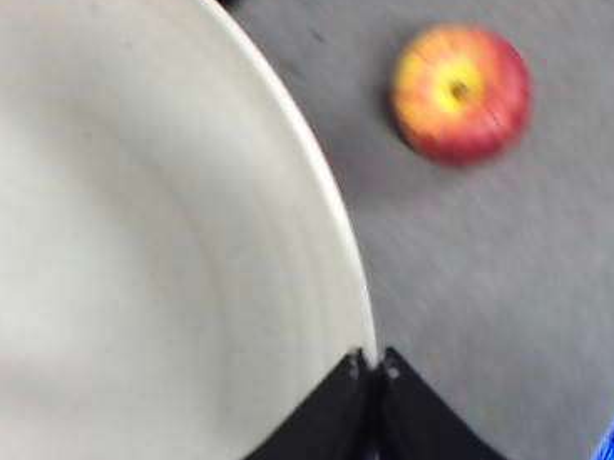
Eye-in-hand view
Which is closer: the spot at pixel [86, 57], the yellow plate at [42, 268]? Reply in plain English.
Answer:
The spot at pixel [86, 57], by the look of it.
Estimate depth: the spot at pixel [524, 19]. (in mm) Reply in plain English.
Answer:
Roughly 434 millimeters from the viewpoint.
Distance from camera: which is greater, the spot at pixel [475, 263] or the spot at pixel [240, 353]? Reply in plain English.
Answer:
It's the spot at pixel [475, 263].
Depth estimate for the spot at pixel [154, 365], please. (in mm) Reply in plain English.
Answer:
Looks like 182 millimeters.
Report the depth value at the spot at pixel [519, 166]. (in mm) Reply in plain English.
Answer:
Its depth is about 417 millimeters.
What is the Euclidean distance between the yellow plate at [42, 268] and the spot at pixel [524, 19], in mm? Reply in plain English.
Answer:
Somewhere around 336 millimeters.
